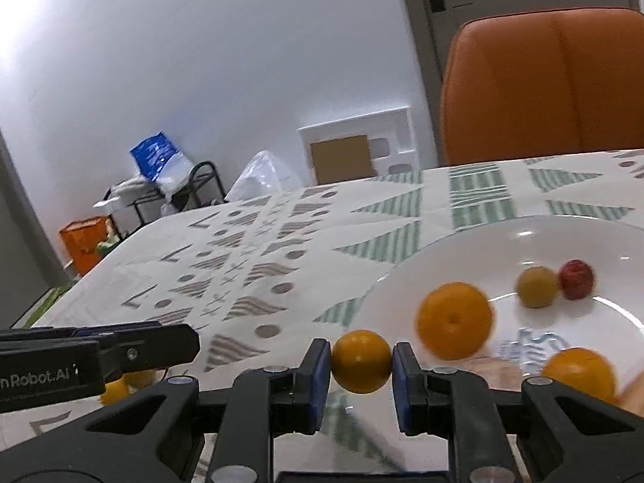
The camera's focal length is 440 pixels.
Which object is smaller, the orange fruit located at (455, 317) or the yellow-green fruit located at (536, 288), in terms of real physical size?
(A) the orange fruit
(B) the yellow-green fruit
(B) the yellow-green fruit
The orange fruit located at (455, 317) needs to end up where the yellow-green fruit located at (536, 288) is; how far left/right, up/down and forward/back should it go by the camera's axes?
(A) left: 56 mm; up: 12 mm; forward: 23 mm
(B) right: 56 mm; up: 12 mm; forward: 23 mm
(B) right: 56 mm; up: 12 mm; forward: 23 mm
